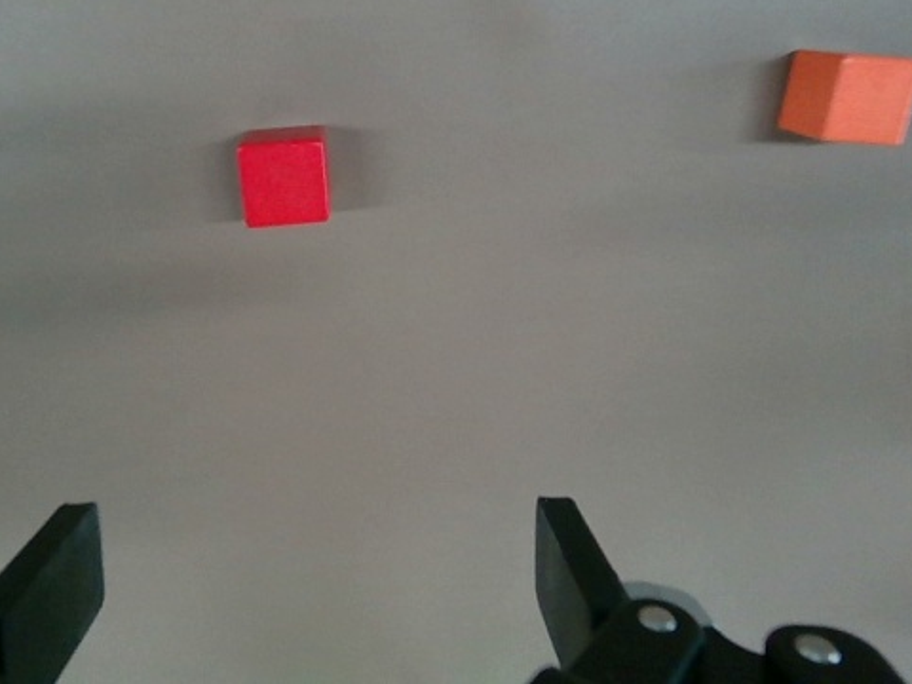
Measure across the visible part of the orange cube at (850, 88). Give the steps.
True size ≈ 5.0 cm
Opposite edges: (846, 142), (853, 53)
Size in pixels = √((853 - 846)² + (142 - 53)²) = 89 px
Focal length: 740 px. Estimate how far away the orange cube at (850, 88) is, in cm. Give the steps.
Depth = focal length · true size / size in pixels = 740 · 5.0 / 89 = 41.6 cm
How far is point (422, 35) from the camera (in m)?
0.441
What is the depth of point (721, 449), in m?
0.543
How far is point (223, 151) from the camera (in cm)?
45.8
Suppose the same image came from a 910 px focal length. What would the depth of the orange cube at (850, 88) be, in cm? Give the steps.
Depth = focal length · true size / size in pixels = 910 · 5.0 / 89 = 51.1 cm
